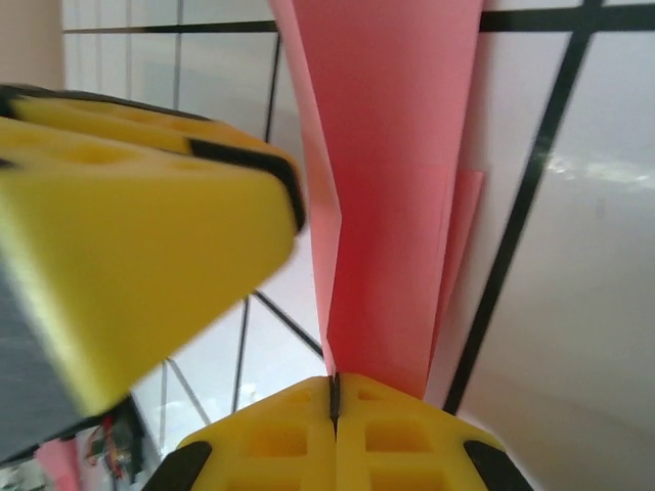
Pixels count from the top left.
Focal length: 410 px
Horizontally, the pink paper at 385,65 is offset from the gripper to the right.
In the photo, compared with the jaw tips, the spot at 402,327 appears higher.
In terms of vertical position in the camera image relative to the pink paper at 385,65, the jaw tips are further down.
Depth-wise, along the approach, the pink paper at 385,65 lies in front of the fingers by 0.038 meters.
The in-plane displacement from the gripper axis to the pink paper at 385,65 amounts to 0.012 meters to the right and 0.069 meters up.
